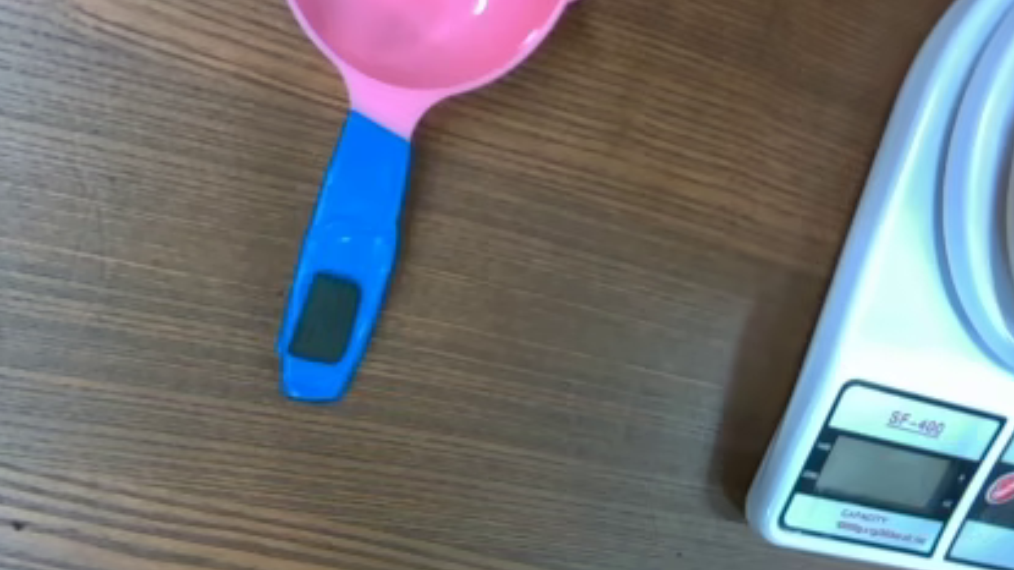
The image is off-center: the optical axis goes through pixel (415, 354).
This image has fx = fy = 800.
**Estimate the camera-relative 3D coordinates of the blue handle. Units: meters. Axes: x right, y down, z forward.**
(-0.016, -0.032, 0.209)

